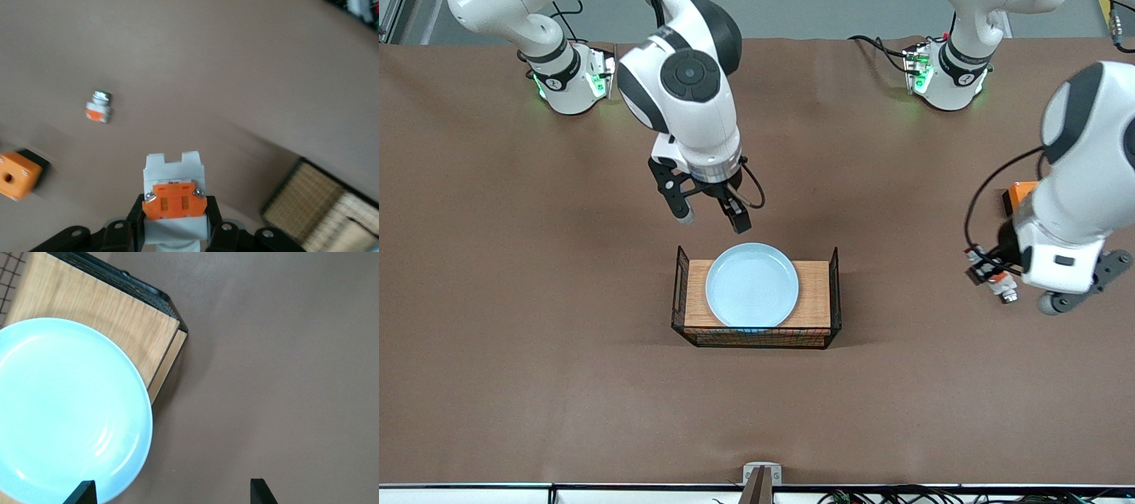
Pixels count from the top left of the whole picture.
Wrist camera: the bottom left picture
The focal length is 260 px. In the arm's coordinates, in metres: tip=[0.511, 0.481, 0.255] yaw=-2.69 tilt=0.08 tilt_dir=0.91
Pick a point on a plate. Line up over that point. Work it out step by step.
Plate: at (53, 414)
Where the gripper would land: (193, 402)
Offset right in the image: about -0.125 m
Offset up in the image: about 0.023 m, ignoring height (the point only appears below the landing spot because of the viewpoint)
Image right, in the arm's axes = (cos(yaw), sin(yaw)) = (cos(-2.69), sin(-2.69)) = (-0.900, -0.436)
Image up, in the arm's axes = (-sin(yaw), cos(yaw)) = (0.436, -0.900)
Move = offset right * image right + offset up * image up = -0.125 * (-0.900, -0.436) + 0.023 * (0.436, -0.900) = (0.123, 0.034) m
Goal = tip + move = (0.511, 0.481) + (0.123, 0.034) = (0.634, 0.515) m
Length of the move = sqrt(0.123^2 + 0.034^2) = 0.128 m
Lined up already (within 0.02 m)? 0.128 >= 0.02, so no
